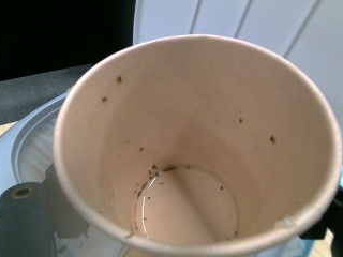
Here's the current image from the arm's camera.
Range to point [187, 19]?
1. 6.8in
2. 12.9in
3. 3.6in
1

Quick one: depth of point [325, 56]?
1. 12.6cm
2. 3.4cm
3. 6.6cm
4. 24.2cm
1

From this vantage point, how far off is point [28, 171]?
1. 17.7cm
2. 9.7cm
1

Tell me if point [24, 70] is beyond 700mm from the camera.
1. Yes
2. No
1

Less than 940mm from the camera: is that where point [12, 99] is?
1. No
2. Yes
1

